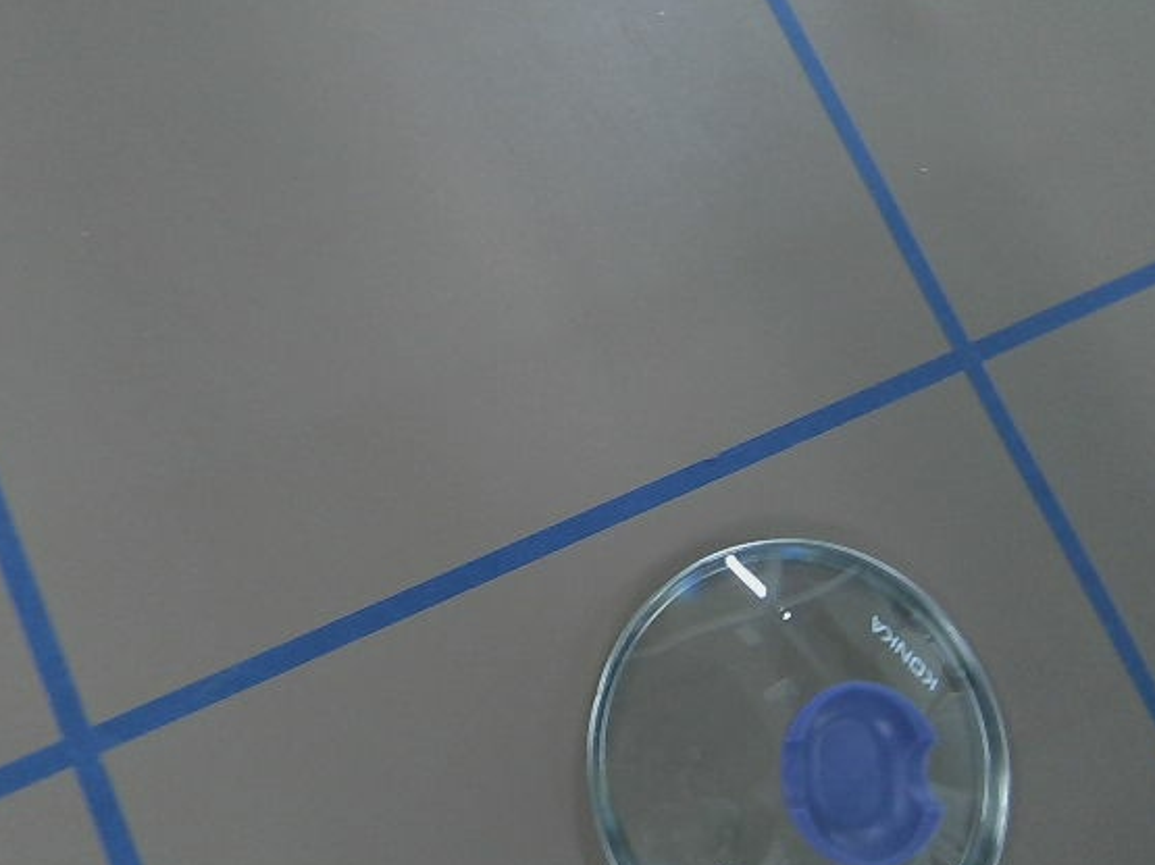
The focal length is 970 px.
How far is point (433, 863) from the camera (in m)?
0.359
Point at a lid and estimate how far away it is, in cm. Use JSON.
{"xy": [798, 753], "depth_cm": 36.5}
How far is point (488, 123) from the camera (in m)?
0.428
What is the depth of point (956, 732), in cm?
40.0
